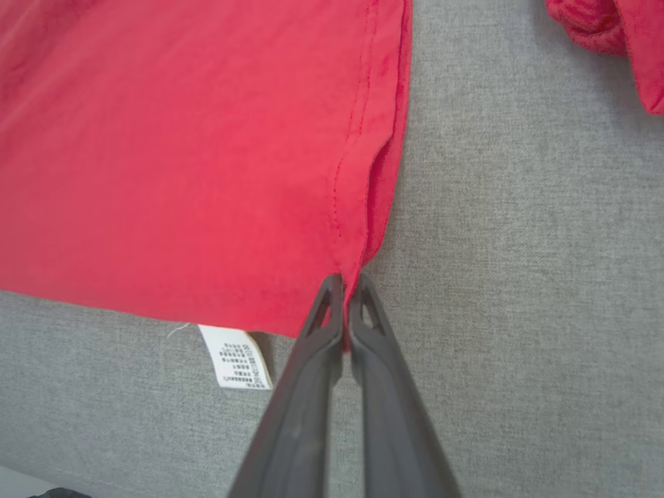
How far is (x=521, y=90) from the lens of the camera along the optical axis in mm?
133

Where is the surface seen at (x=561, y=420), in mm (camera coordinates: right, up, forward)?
(80, -60, 111)

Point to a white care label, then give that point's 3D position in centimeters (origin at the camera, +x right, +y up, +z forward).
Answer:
(234,355), at (-4.0, -4.4, 14.4)

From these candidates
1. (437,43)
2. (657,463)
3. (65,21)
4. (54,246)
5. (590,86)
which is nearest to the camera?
(657,463)

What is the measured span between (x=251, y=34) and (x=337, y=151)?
83 mm

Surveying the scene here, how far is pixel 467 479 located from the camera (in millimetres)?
117

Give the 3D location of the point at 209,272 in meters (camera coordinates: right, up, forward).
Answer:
(-0.052, -0.010, 0.148)

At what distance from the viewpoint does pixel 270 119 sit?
0.157m

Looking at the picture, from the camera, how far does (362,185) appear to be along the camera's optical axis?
130mm

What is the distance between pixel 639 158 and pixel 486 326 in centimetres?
8.7

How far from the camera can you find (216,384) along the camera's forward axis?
0.480ft

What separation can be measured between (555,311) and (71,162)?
0.768 ft

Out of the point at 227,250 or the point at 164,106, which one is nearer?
the point at 227,250

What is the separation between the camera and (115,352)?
162 mm

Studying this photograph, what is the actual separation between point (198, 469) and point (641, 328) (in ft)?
0.595

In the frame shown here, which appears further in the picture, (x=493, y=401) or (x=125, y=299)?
(x=125, y=299)

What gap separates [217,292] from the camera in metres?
0.146

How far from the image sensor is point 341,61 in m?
0.154
